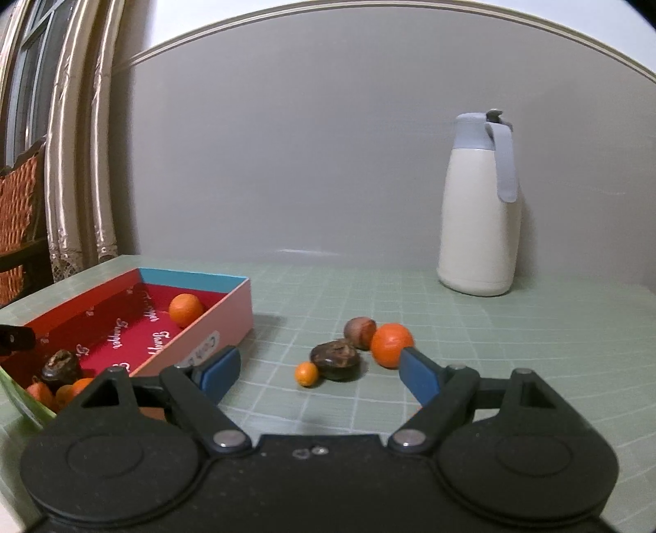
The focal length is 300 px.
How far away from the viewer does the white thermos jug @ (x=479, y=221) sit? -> 0.368 meters.
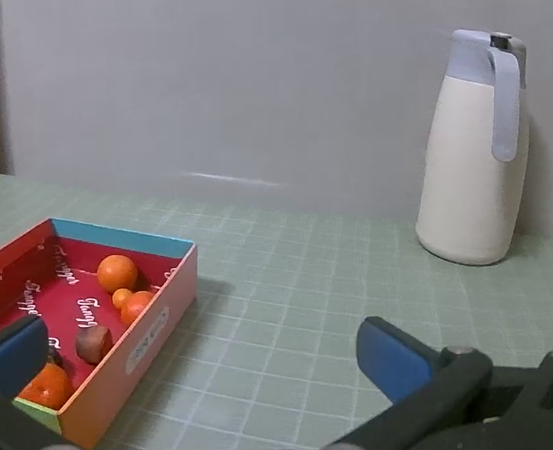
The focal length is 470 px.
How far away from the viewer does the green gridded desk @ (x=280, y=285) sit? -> 0.488 meters.
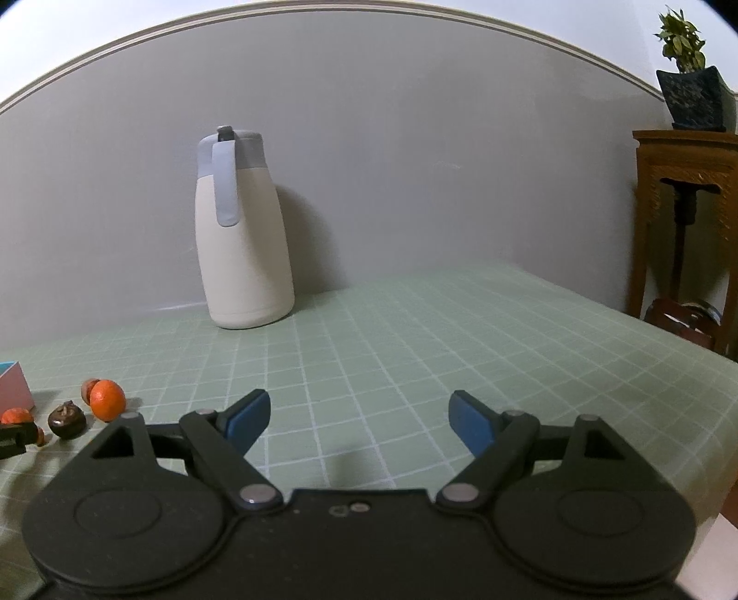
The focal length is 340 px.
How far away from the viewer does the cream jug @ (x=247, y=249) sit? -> 0.408 meters.
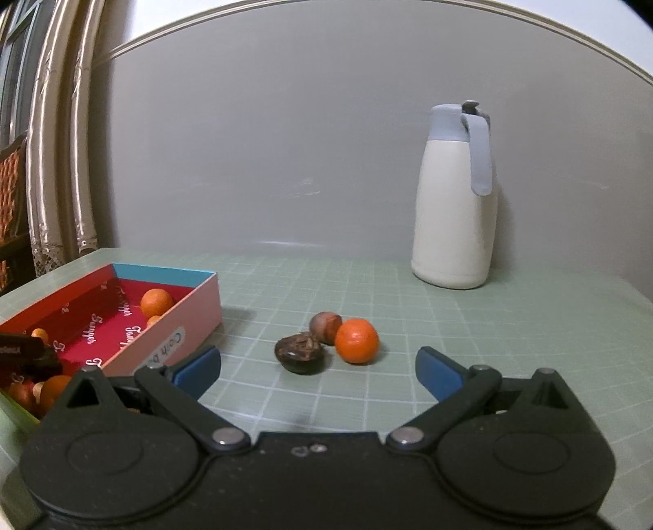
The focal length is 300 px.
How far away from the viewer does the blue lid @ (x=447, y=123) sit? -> 0.349 meters.
